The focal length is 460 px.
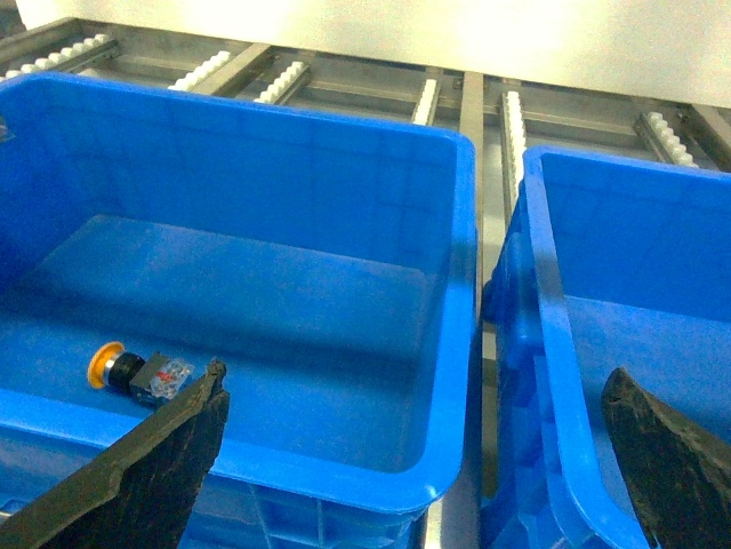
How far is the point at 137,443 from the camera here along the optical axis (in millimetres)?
74

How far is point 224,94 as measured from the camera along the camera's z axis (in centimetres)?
81.5

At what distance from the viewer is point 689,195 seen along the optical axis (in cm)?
38.7

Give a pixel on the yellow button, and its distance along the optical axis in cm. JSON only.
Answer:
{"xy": [135, 372], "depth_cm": 36.0}

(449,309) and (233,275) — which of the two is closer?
(449,309)

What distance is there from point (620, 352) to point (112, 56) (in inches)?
44.46

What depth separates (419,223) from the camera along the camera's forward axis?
1.467 ft

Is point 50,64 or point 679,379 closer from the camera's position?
point 679,379

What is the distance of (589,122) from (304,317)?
77.7cm

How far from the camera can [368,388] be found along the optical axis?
1.290 feet

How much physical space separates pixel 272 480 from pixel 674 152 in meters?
0.89

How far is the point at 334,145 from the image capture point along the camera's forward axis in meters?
0.41

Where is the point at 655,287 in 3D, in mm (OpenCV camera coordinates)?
(284, 0, 458)

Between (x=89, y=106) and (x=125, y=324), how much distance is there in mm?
208

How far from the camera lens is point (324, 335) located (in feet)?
1.41

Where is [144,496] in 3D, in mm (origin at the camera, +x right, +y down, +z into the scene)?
(-36, 33, 72)

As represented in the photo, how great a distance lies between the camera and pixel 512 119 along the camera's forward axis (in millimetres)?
832

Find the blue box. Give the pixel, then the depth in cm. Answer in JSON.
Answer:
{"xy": [458, 230], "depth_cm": 29.9}

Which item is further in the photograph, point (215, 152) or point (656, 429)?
point (215, 152)
